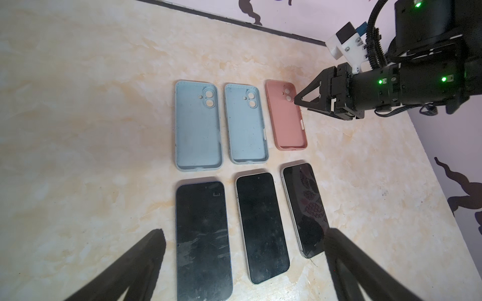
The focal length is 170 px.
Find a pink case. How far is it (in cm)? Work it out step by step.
Pixel: (285, 120)
Edges: (279, 80), (292, 150)
Span in pixels = sqrt((292 - 279)^2 + (150 - 80)^2) = 71 px
Physical span ≈ 15.4 cm
Depth = focal length * physical span / span in pixels = 170 * 15.4 / 71 = 36.9 cm
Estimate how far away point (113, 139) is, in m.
0.239
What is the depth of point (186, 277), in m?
0.215
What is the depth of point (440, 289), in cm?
37.1
